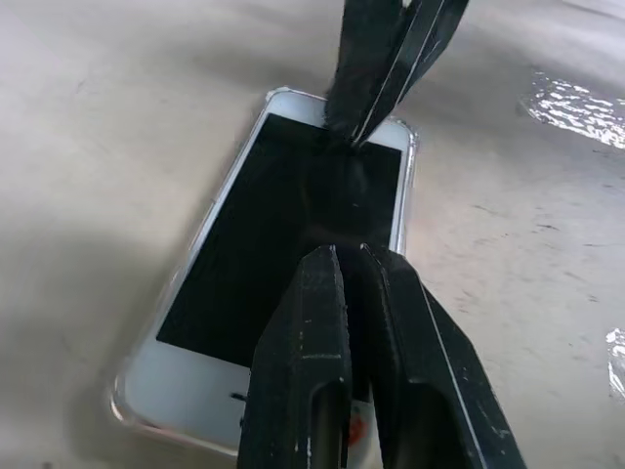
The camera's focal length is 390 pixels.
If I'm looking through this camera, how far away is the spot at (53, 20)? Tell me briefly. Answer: Looking through the camera, the spot at (53, 20) is about 157mm away.
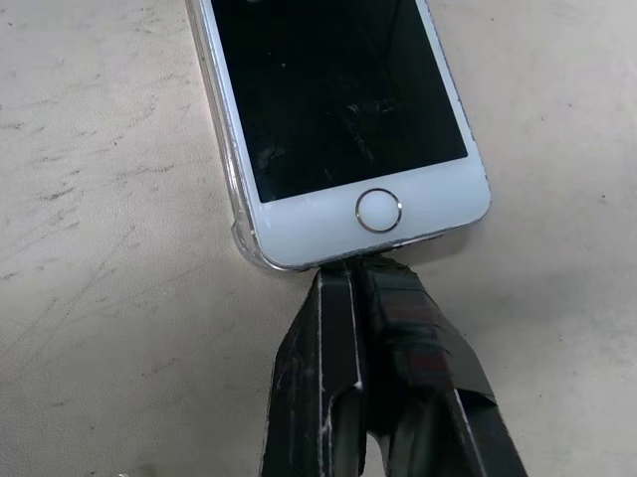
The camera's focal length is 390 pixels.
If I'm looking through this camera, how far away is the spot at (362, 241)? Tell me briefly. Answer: Looking through the camera, the spot at (362, 241) is about 86mm away.
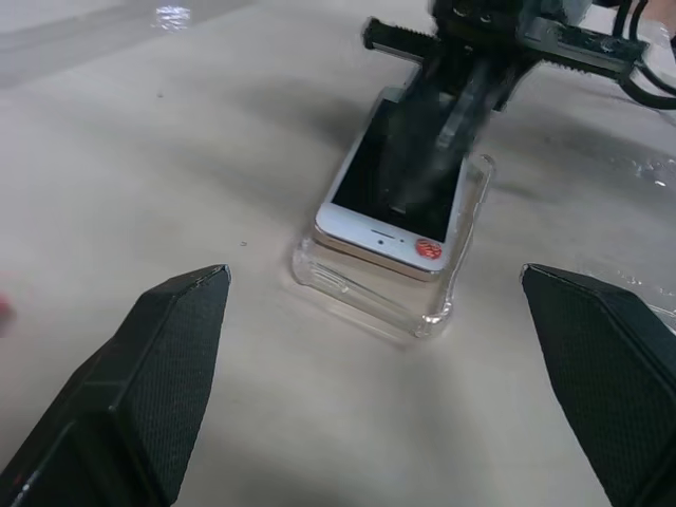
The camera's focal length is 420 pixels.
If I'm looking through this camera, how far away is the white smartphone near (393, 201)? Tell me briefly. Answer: Looking through the camera, the white smartphone near (393, 201) is about 172mm away.
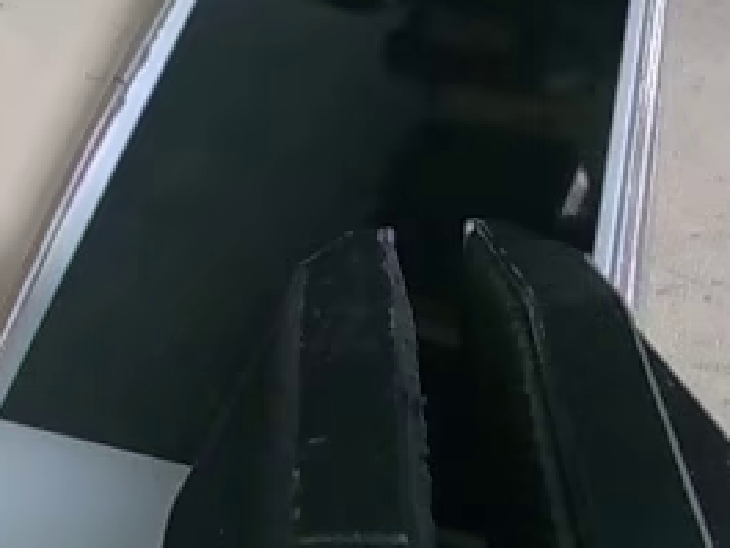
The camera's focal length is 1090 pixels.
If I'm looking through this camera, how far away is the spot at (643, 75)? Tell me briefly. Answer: Looking through the camera, the spot at (643, 75) is about 135mm away.
